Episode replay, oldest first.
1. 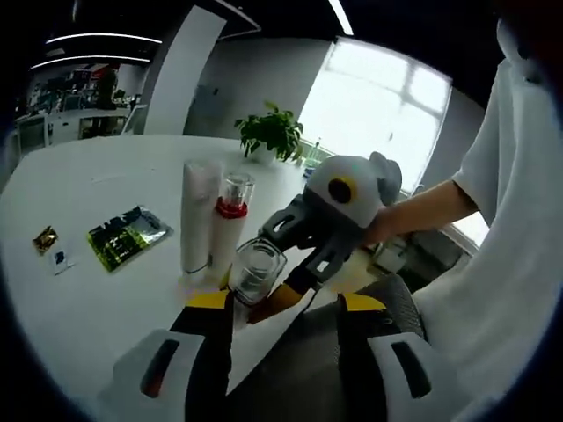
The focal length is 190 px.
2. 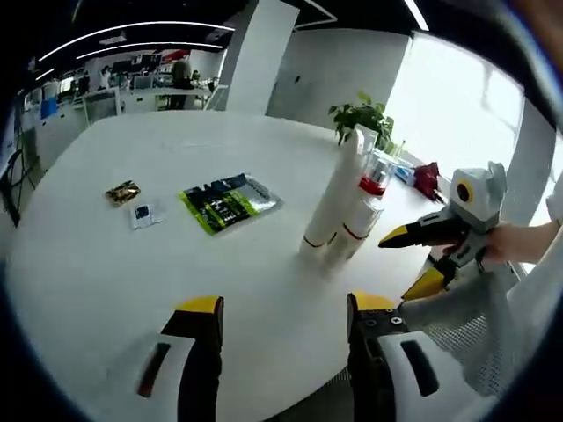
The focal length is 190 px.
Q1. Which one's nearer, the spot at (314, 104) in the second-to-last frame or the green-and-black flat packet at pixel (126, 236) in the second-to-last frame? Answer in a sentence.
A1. Between the spot at (314, 104) in the second-to-last frame and the green-and-black flat packet at pixel (126, 236) in the second-to-last frame, the one more in the foreground is the green-and-black flat packet at pixel (126, 236) in the second-to-last frame.

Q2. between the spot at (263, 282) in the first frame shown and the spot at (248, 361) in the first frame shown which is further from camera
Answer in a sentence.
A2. Between the spot at (263, 282) in the first frame shown and the spot at (248, 361) in the first frame shown, the more distant from the lens is the spot at (248, 361) in the first frame shown.

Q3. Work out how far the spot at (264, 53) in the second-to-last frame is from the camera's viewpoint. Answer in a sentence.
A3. Along the camera's viewing axis, the spot at (264, 53) in the second-to-last frame is 2222 mm out.

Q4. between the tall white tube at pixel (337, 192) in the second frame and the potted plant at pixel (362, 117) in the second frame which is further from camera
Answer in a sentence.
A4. Measured from the camera, the farther of the tall white tube at pixel (337, 192) in the second frame and the potted plant at pixel (362, 117) in the second frame is the potted plant.

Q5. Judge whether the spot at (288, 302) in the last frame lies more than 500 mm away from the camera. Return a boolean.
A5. False

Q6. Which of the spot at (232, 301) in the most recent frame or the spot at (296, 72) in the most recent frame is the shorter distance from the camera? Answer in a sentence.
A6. From the camera's viewpoint, the closer of the spot at (232, 301) in the most recent frame and the spot at (296, 72) in the most recent frame is the spot at (232, 301) in the most recent frame.

